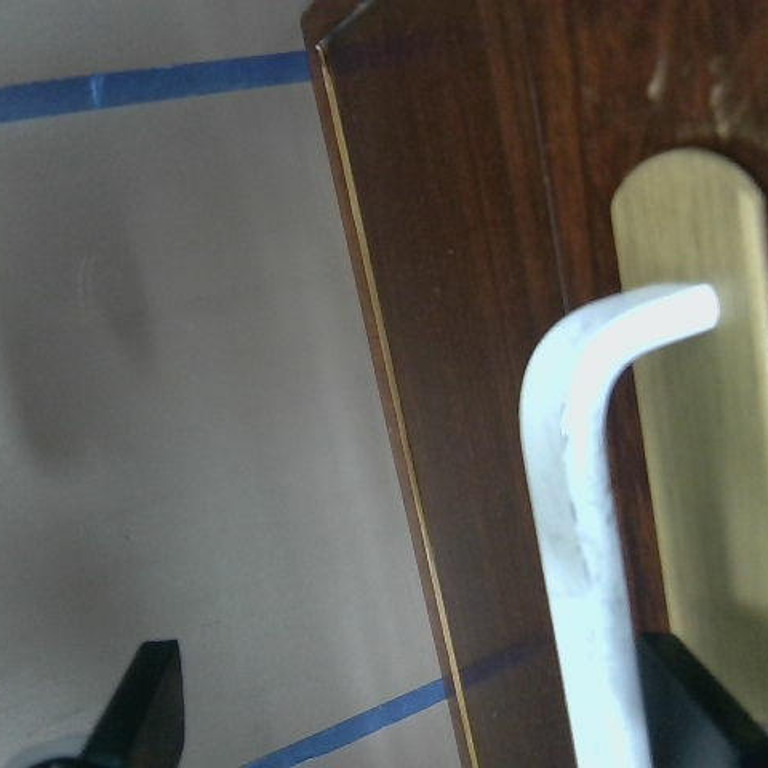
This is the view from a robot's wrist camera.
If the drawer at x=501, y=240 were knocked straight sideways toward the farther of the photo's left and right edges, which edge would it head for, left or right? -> Left
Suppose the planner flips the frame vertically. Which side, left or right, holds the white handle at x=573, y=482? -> Right
